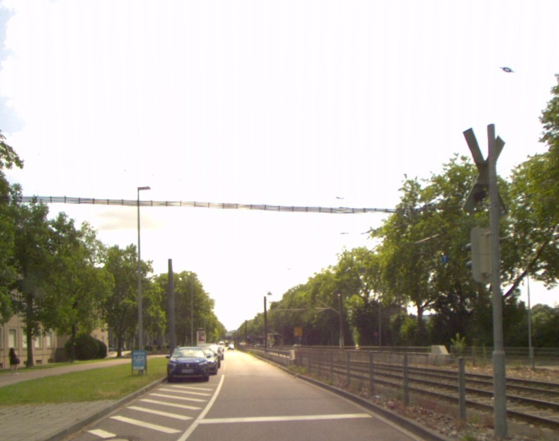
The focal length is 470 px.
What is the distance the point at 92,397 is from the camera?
12936 mm

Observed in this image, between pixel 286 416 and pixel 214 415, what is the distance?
1718 millimetres

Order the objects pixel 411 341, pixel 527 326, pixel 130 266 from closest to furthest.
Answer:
pixel 527 326 < pixel 411 341 < pixel 130 266

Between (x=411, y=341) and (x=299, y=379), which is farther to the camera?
(x=411, y=341)

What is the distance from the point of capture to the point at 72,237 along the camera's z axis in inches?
1576

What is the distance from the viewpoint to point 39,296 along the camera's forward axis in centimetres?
3349

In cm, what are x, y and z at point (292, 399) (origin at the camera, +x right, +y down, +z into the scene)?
(38, 552, 1385)

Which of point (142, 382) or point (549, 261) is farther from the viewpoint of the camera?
point (549, 261)

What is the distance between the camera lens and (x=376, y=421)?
9.30m

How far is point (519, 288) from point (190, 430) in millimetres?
39948

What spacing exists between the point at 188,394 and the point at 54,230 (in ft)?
93.9

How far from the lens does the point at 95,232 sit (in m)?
50.6

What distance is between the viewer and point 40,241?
116 feet

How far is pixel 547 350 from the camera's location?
110ft

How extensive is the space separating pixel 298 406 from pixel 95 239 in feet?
141

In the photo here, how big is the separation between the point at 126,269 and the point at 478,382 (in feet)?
179

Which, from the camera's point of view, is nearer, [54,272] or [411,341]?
[54,272]

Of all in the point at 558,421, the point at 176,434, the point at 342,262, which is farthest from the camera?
the point at 342,262

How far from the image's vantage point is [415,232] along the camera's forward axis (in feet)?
145

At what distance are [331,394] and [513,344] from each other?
1139 inches

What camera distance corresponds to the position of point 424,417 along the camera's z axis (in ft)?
28.7

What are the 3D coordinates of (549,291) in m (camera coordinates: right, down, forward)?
(20.47, 5.47, 35.94)

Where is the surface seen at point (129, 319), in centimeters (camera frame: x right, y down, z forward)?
(-2055, 1340, 6232)
